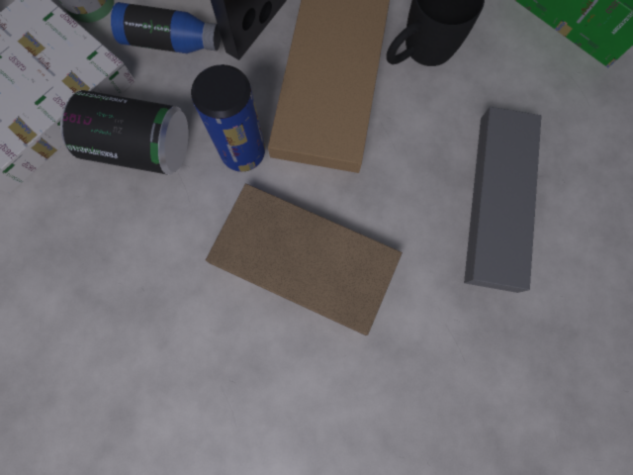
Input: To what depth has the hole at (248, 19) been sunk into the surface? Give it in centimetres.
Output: 1.2
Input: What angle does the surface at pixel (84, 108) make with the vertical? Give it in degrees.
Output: 85
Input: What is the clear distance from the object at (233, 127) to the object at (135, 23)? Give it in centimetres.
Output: 10.0
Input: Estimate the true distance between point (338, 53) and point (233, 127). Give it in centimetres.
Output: 18.9
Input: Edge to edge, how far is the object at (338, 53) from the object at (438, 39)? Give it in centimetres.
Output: 0.9
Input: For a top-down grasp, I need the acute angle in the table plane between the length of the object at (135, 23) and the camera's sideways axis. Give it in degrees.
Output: 9
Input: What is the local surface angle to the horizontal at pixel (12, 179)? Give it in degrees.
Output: 90
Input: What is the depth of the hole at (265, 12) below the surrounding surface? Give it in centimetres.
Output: 0.7
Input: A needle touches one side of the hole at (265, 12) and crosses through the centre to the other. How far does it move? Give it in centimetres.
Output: 2.7
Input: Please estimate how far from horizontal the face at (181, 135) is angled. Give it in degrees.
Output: 90
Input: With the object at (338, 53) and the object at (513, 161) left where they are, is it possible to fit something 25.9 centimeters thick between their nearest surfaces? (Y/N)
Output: N
